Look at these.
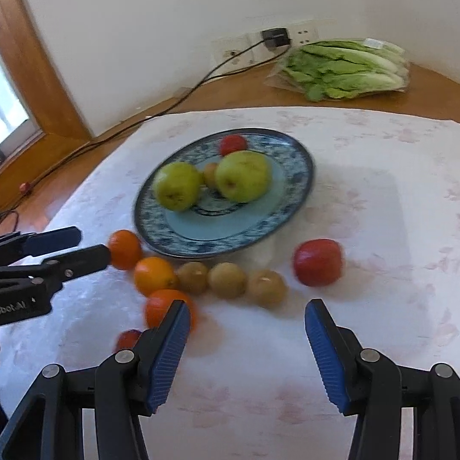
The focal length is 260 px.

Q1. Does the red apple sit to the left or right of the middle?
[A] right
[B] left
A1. A

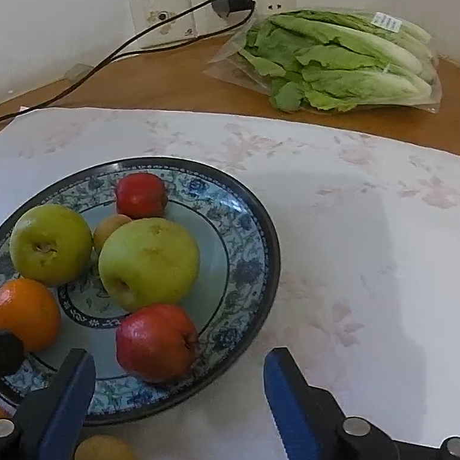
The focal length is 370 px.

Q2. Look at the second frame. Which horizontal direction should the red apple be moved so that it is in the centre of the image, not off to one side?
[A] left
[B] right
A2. B

